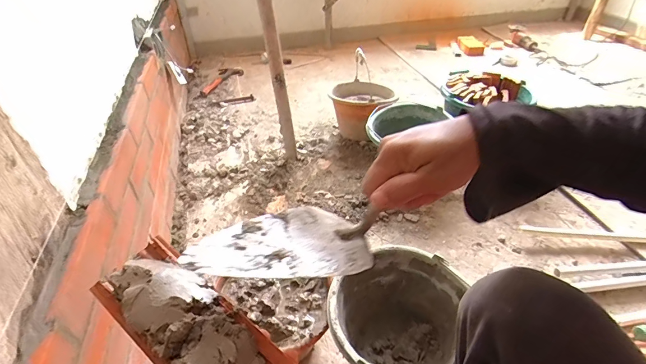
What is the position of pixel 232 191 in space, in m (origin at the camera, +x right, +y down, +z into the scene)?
(-0.290, 0.030, 1.126)

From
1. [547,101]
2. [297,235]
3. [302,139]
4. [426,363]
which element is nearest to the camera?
[297,235]

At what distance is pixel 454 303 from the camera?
669 mm

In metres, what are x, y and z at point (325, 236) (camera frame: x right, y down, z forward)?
(0.002, 0.047, 0.300)

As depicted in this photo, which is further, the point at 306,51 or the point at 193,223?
the point at 306,51

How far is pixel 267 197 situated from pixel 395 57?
134.6 centimetres

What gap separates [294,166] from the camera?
1.212 metres

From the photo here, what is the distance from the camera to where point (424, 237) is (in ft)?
3.110

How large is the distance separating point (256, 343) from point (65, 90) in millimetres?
918

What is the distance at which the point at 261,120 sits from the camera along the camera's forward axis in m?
1.488

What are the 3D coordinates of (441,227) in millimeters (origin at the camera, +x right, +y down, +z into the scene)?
(324, 126, 959)

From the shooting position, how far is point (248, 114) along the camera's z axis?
4.918 feet

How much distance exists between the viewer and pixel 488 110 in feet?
1.001

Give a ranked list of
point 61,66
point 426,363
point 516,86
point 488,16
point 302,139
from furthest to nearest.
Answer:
point 488,16, point 302,139, point 516,86, point 61,66, point 426,363

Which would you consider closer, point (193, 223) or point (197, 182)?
point (193, 223)

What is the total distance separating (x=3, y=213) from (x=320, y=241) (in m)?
0.394

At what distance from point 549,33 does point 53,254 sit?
242.2 centimetres

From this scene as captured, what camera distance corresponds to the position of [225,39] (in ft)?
6.846

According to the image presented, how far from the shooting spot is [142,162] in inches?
33.91

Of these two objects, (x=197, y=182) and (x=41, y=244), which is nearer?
(x=41, y=244)

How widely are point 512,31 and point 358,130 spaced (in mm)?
1396

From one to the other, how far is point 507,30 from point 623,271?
5.506 ft

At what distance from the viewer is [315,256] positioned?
27.2 centimetres
